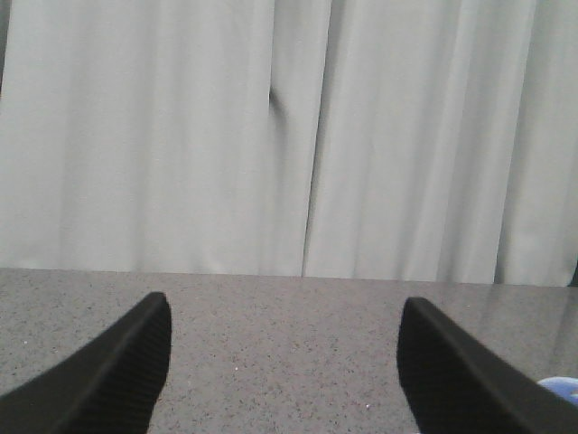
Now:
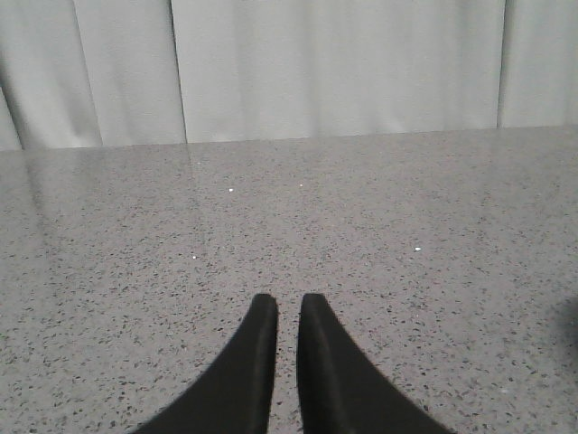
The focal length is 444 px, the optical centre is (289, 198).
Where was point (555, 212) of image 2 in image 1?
[328, 380]
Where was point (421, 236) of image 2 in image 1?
[213, 410]
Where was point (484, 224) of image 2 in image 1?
[270, 395]
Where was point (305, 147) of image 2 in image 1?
[123, 284]
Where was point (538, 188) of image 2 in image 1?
[320, 352]
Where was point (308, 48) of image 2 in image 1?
[140, 187]
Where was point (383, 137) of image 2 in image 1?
[202, 278]
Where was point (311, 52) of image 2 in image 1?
[142, 191]
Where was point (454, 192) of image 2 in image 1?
[252, 353]
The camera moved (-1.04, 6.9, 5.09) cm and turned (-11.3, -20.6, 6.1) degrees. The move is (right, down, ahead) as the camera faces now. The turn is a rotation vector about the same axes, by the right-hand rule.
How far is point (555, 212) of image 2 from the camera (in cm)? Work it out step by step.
Same point in image 1: (328, 380)
Lens distortion: small
Corrected for the turn = (328, 380) rotated by (11.3, 20.6, -6.1) degrees = (510, 283)
Parallax in y = 283 - 212 = 71 px
Pixels from centre = 283 - 198 = 85 px
Depth = (focal length * move down - pixels from centre * move ahead) / parallax = (444 * 6.9 - 85 * 5.09) / 71 = (3063.6 - 432.65) / 71 = 2630.95 / 71 = 37.1 cm
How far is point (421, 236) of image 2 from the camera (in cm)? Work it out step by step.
Same point in image 1: (213, 410)
Lens distortion: small
Corrected for the turn = (213, 410) rotated by (11.3, 20.6, -6.1) degrees = (392, 310)
Parallax in y = 310 - 236 = 74 px
Pixels from centre = 310 - 198 = 112 px
Depth = (focal length * move down - pixels from centre * move ahead) / parallax = (444 * 6.9 - 112 * 5.09) / 74 = (3063.6 - 570.08) / 74 = 2493.52 / 74 = 33.7 cm
